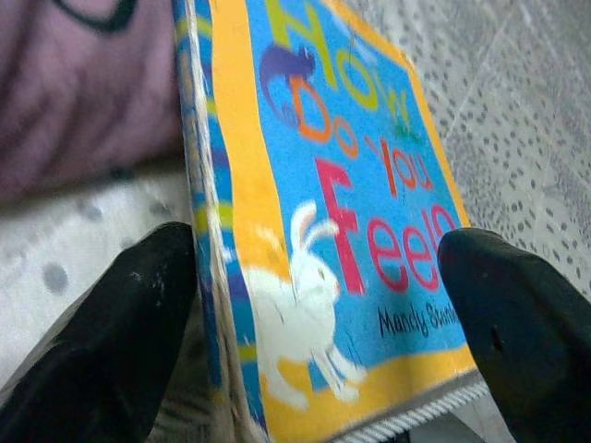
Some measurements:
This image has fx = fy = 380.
| Euclidean point (219,279)–point (203,156) (inches) | 1.1 |
| nearer the camera, point (203,156) or point (410,188) | point (203,156) |
| point (101,399) camera range (inches) | 2.3 |
| range point (348,84) to point (101,399) (inches) | 5.0 |
